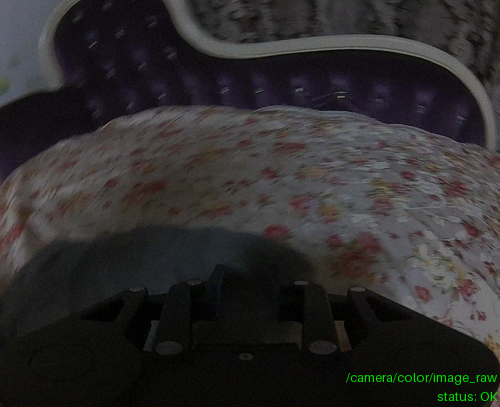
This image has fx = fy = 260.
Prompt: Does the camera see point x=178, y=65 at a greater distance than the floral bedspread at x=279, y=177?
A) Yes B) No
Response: A

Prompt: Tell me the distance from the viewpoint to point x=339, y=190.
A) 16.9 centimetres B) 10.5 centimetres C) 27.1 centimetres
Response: C

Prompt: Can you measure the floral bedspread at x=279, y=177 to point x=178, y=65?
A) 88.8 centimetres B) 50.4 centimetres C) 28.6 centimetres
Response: B

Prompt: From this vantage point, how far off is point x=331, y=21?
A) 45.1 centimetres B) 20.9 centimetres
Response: A

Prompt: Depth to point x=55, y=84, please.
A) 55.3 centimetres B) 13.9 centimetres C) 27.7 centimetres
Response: A

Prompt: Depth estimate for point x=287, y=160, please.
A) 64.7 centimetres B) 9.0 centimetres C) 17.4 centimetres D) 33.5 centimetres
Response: D

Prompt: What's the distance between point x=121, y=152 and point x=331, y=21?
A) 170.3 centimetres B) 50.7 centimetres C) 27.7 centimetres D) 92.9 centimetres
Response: B

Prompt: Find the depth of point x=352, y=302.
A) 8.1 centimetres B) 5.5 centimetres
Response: A

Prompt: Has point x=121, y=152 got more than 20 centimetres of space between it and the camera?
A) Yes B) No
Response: A

